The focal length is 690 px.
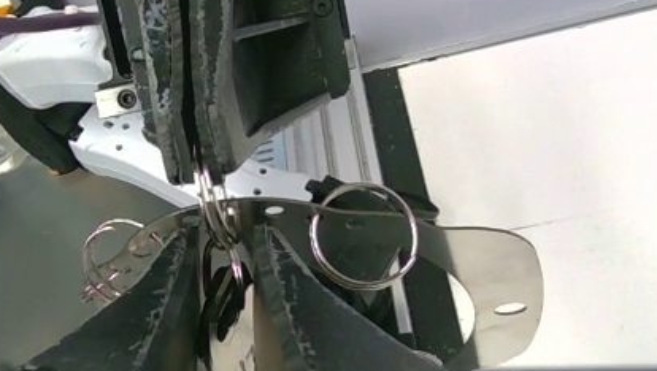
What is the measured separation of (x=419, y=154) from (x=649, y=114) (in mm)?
198

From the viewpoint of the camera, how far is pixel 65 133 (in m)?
0.501

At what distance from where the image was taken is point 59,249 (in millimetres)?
685

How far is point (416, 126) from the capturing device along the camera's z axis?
0.682 metres

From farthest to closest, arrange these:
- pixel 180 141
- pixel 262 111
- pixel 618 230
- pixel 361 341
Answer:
1. pixel 618 230
2. pixel 262 111
3. pixel 180 141
4. pixel 361 341

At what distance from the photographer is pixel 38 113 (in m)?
0.491

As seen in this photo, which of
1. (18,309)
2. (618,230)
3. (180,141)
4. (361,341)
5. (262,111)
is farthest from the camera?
(18,309)

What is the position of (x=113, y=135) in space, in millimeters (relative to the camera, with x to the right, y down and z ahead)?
(-162, -37, 496)

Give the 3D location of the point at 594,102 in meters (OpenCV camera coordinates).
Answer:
(0.238, -0.077, 0.657)

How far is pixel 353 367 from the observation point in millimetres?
78

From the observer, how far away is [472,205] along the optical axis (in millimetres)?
624

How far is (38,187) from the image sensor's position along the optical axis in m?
0.738

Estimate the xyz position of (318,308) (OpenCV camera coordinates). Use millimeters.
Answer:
(-2, 17, 99)

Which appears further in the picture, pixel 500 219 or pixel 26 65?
pixel 500 219

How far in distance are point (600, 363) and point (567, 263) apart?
8.2cm

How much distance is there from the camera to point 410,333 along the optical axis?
572 mm

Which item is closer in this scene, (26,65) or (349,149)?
(26,65)

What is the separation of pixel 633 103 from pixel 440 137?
0.553ft

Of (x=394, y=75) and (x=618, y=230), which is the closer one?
(x=618, y=230)

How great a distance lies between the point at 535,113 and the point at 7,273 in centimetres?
54.9

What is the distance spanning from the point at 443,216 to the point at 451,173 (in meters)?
0.046

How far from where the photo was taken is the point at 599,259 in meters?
0.576
